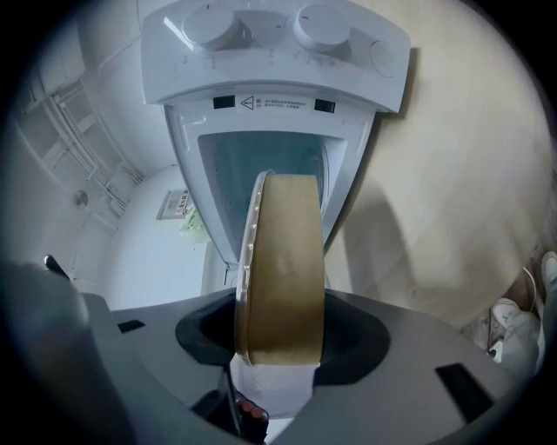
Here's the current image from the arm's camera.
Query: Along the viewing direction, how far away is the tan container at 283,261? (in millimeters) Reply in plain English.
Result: I'd say 83 mm.
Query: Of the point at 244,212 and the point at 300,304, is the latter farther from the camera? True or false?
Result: False.
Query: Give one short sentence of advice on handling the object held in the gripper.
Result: Grip it firmly but gently by its sides so that it doesn't slip or get crushed.
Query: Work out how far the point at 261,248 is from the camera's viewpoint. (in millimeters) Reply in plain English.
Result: 85 mm, roughly.
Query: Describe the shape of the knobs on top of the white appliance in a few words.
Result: Round
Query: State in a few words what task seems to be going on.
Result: Moving a tan object at an open appliance
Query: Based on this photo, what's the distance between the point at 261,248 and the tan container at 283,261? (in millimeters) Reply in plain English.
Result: 17 mm or so.
